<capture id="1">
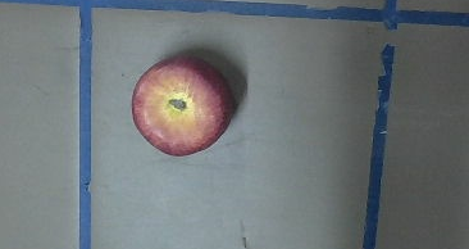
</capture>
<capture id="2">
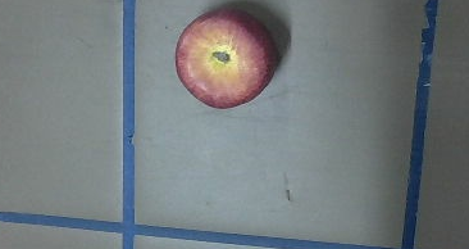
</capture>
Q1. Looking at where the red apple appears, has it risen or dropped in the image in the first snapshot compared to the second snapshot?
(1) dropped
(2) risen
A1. 1

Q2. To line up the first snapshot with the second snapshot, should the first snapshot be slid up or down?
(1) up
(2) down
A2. 1

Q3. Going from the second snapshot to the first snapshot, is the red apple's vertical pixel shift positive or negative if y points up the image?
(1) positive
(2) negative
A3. 2

